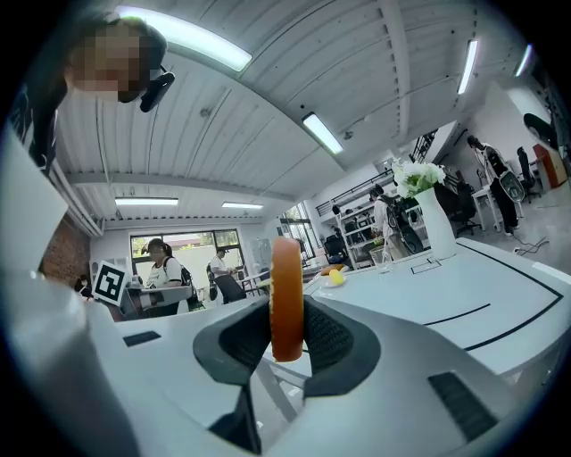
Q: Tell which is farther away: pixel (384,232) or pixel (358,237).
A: Pixel (358,237).
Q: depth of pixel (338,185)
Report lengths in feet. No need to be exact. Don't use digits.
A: Twenty feet.
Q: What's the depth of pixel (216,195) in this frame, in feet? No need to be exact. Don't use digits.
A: Ten feet.
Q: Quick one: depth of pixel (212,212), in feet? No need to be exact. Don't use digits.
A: Thirteen feet.
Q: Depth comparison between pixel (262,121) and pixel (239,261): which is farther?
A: Pixel (239,261).
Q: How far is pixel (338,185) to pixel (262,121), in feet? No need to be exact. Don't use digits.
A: Seventeen feet.
